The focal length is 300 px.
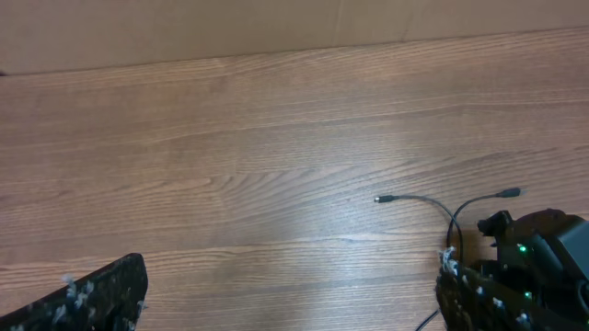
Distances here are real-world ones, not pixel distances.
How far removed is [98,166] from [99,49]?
22.7 centimetres

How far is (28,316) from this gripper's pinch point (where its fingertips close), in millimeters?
63

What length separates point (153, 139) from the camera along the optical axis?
1.854 ft

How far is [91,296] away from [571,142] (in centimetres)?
74.2

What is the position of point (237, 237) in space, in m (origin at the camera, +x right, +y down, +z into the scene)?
(-0.098, 0.122, 0.510)

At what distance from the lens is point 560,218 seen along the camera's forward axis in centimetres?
30.1

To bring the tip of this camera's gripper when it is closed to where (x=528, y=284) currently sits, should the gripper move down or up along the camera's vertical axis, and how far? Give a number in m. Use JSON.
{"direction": "down", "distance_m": 0.104}

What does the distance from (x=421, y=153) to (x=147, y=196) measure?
0.503m

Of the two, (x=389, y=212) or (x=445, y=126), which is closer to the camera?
(x=389, y=212)

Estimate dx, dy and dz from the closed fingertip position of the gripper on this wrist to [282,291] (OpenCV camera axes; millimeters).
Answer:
(-21, 170, 388)

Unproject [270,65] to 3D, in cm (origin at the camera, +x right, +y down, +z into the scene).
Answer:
(-5.2, -20.4, 60.8)

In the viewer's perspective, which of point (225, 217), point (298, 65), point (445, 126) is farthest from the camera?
point (298, 65)

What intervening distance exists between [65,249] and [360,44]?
669 mm

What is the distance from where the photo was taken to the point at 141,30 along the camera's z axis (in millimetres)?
532

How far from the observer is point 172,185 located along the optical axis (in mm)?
539

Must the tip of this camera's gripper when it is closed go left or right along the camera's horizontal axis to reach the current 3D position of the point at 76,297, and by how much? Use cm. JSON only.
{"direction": "left", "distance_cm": 4.8}

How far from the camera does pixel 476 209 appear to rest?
0.517 meters

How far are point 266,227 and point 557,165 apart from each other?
21.09 inches

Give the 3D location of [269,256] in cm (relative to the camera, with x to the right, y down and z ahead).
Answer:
(-4.4, 15.0, 50.0)

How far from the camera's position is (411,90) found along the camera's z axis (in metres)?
0.586

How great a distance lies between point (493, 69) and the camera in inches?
23.50

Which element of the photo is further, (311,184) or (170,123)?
(170,123)

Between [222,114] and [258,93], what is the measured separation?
82 mm

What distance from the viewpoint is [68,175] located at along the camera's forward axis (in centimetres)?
54.7

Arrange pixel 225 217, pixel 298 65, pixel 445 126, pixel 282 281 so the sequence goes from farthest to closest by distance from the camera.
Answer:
pixel 298 65 → pixel 445 126 → pixel 225 217 → pixel 282 281

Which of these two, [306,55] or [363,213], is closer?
[363,213]

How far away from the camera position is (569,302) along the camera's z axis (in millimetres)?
300
